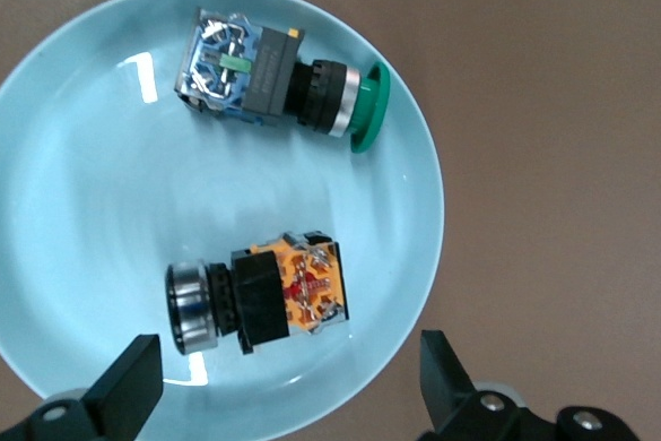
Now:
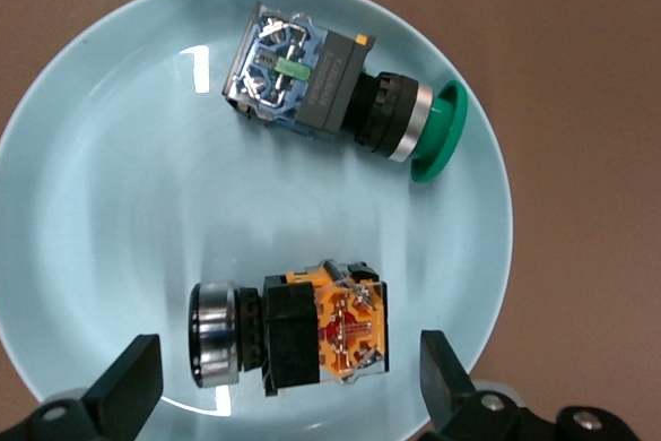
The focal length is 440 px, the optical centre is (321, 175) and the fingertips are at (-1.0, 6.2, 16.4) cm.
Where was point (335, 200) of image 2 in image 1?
[286, 178]
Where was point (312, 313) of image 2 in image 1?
[276, 276]
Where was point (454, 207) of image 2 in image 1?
[391, 174]
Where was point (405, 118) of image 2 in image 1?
[337, 97]
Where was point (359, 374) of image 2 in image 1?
[324, 325]
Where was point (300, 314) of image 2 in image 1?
[265, 277]
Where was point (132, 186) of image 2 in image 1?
[99, 184]
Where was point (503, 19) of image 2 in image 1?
[417, 7]
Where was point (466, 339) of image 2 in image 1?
[413, 287]
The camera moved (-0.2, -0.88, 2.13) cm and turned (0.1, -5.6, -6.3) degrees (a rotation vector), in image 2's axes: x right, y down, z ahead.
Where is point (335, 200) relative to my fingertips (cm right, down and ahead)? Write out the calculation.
Same point in image 1: (286, 178)
Lens distortion: small
With the camera's turn undone = (286, 178) rotated by (-0.1, 5.6, 6.3) degrees = (329, 177)
Parallax in y = 177 - 200 = -23 px
Pixels from centre = 177 - 175 = 2 px
Depth = (focal length × move down - pixels from centre × move ahead) / parallax = (440 × (-0.88) - 2 × 2.13) / (-23) = (-387.2 - 4.26) / (-23) = -391.46 / (-23) = 17.0 cm
Right of the camera = (x - centre x) × depth / focal length = (335 - 321) × 17.0 / 440 = 0.5 cm
Down from the camera = (y - centre y) × depth / focal length = (200 - 175) × 17.0 / 440 = 1.0 cm
From the fingertips = (right, down, depth) - fingertips = (0.5, 1.0, 17.0) - (-1.0, 6.2, 16.4) = (1.5, -5.2, 0.6) cm
Would the fingertips close on that exact spot? no
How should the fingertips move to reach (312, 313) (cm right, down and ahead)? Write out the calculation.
Same point in image 1: (276, 276)
Lens distortion: small
With the camera's turn undone = (276, 276) rotated by (-0.1, 5.6, 6.3) degrees = (308, 273)
Parallax in y = 273 - 313 = -40 px
Pixels from centre = 273 - 175 = 98 px
Depth = (focal length × move down - pixels from centre × move ahead) / parallax = (440 × (-0.88) - 98 × 2.13) / (-40) = (-387.2 - 208.74) / (-40) = -595.94 / (-40) = 14.9 cm
Right of the camera = (x - centre x) × depth / focal length = (312 - 321) × 14.9 / 440 = -0.3 cm
Down from the camera = (y - centre y) × depth / focal length = (313 - 175) × 14.9 / 440 = 4.7 cm
From the fingertips = (right, down, depth) - fingertips = (-0.3, 4.7, 14.9) - (-1.0, 6.2, 16.4) = (0.7, -1.5, -1.5) cm
Would the fingertips close on that exact spot? maybe
